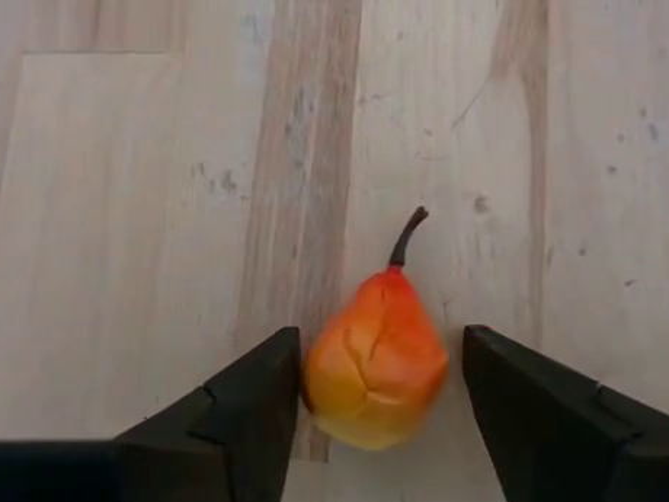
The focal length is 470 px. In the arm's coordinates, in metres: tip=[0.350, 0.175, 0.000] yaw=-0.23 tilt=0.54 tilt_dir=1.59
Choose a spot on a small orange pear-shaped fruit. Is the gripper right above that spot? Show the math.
Small orange pear-shaped fruit: pixel (374, 363)
Spot straight below the gripper: (380, 343)
Error right in the picture ≈ 0.000 m
Error up in the picture ≈ -0.003 m
Picture right, in the arm's axes = (cos(yaw), sin(yaw)) = (cos(-0.23), sin(-0.23)) = (0.974, -0.228)
Picture up, in the arm's axes = (-sin(yaw), cos(yaw)) = (0.228, 0.974)
Move = error right × picture right + error up × picture up = 0.000 × (0.974, -0.228) + (-0.003) × (0.228, 0.974) = (-0.001, -0.003) m
New position = tip + move = (0.350, 0.175) + (-0.001, -0.003) = (0.349, 0.172) m
Distance to move = √((-0.001)² + (-0.003)²) = 0.003 m
Lined up (within 0.02 m)? 0.003 < 0.02, so yes
